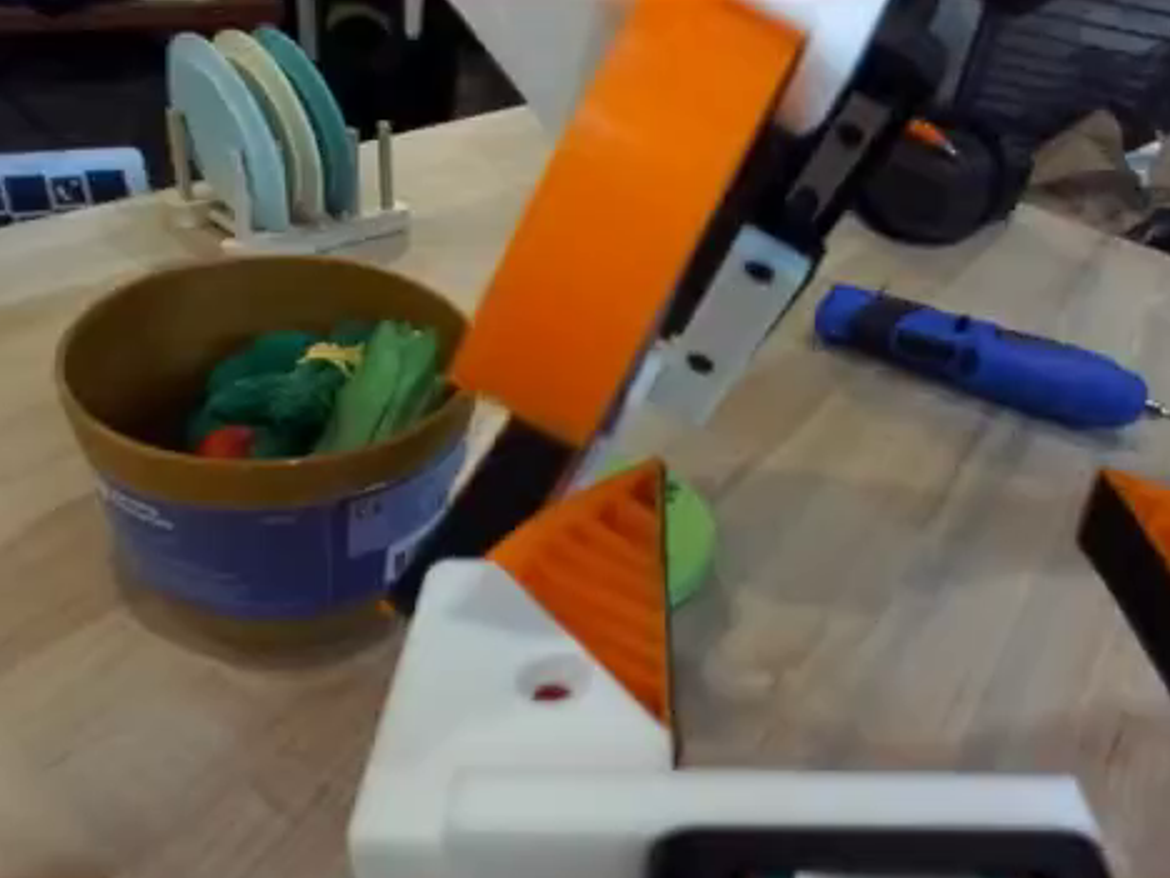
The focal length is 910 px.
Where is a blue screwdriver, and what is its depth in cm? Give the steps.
Pixel: (973, 353)
Endpoints: (977, 397), (997, 327)
Apparent span = √((997 - 977)² + (397 - 327)²) = 73 px
Actual span ≈ 4.4 cm
Distance from the camera = focal length × actual span / apparent span = 910 × 4.4 / 73 = 54.8 cm
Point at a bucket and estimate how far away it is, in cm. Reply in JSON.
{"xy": [251, 531], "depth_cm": 28.3}
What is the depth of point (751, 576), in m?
0.411
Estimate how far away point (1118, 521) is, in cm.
16.0
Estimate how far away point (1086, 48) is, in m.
1.753
